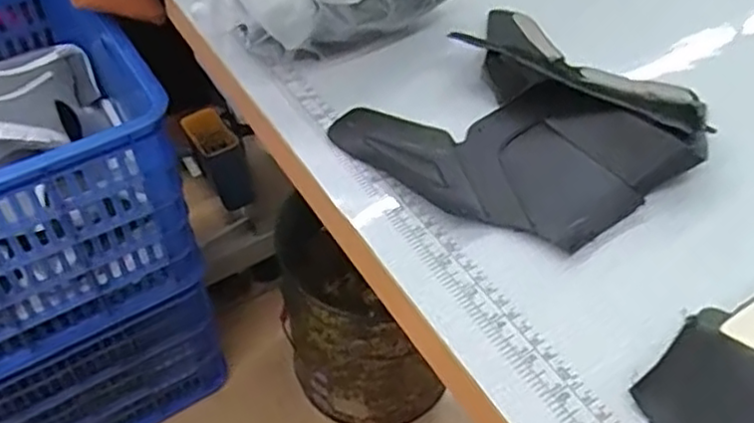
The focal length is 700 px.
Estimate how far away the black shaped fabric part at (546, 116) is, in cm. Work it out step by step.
Endpoints: (329, 137), (711, 130)
Actual span ≈ 27.7 cm
Span in the image = √((711 - 329)² + (137 - 130)²) = 382 px
Distance = focal length · actual span / span in the image = 700 · 27.7 / 382 = 50.8 cm
